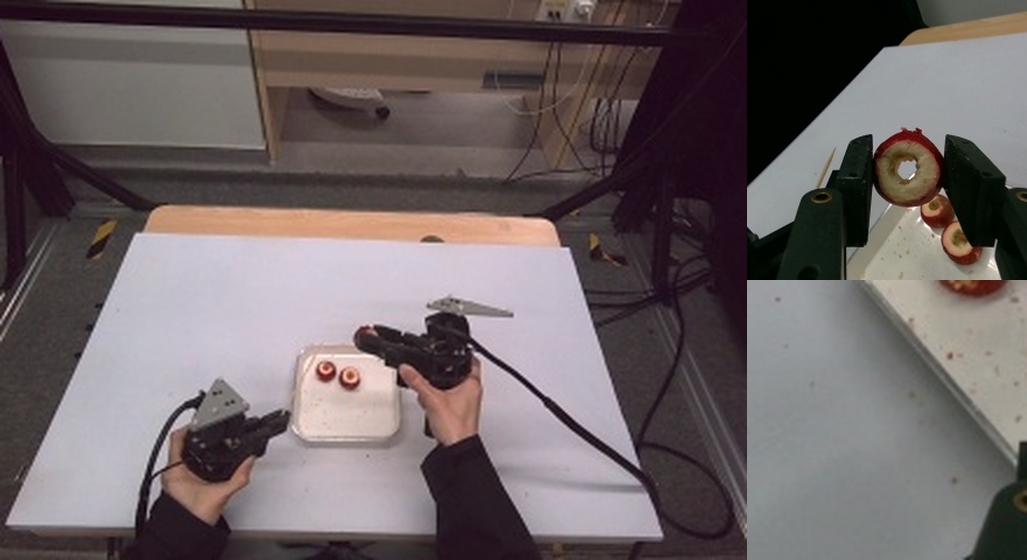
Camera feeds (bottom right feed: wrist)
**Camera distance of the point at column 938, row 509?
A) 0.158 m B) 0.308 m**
A) 0.158 m

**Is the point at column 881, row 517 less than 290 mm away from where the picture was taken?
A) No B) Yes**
B) Yes

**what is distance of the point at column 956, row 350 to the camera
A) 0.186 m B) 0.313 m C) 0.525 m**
A) 0.186 m

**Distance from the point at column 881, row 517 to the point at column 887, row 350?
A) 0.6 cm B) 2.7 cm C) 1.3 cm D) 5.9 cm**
D) 5.9 cm

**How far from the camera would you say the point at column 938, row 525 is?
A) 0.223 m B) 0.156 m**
B) 0.156 m

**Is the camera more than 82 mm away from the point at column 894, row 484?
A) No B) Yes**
B) Yes

